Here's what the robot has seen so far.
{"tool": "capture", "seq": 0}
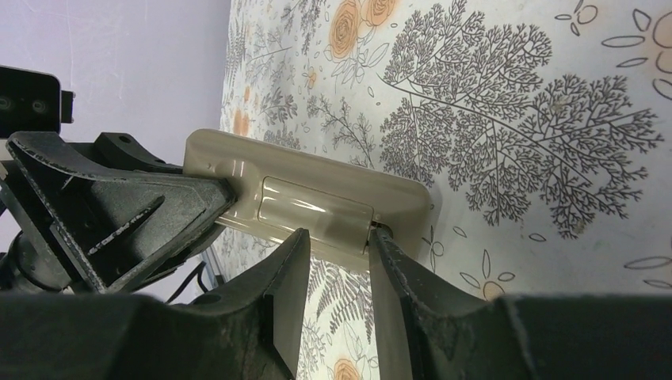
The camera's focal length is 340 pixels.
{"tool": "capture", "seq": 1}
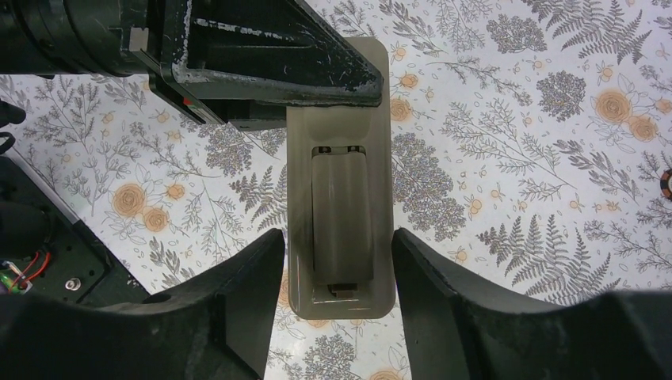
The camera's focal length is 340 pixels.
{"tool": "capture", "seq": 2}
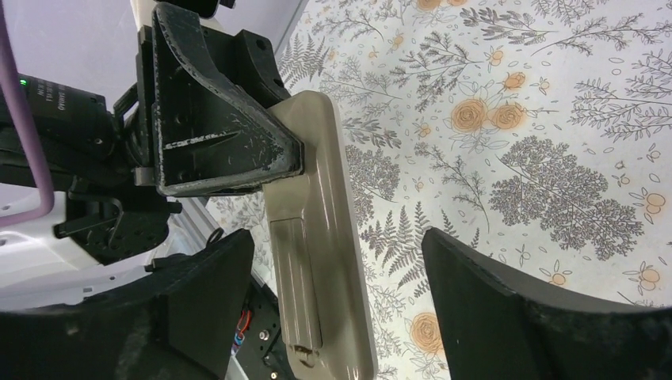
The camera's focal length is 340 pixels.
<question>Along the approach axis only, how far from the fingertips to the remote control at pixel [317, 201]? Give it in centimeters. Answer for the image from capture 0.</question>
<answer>1.4</answer>
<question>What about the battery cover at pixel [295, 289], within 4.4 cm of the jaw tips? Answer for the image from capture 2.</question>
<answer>yes</answer>
